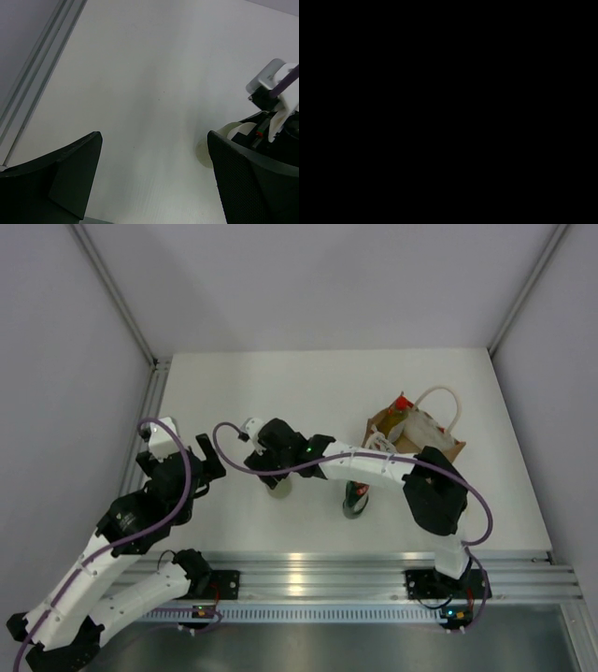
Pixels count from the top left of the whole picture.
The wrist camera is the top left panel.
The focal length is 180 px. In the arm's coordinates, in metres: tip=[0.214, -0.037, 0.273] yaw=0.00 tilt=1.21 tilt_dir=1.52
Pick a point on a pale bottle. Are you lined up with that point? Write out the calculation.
Pale bottle: pixel (204, 150)
Going straight down, the gripper lands at: (136, 160)
Error right in the picture ≈ 0.130 m
Error up in the picture ≈ 0.017 m
Picture right, in the arm's axes = (cos(yaw), sin(yaw)) = (cos(0.00), sin(0.00)) = (1.000, 0.000)
Picture up, in the arm's axes = (-sin(yaw), cos(yaw)) = (0.000, 1.000)
Move = error right × picture right + error up × picture up = 0.130 × (1.000, 0.000) + 0.017 × (0.000, 1.000) = (0.130, 0.017) m
Target = tip + move = (0.214, -0.037) + (0.130, 0.017) = (0.344, -0.020) m
Distance to move = √(0.130² + 0.017²) = 0.131 m
Lined up (within 0.02 m)? 0.131 ≥ 0.02, so no
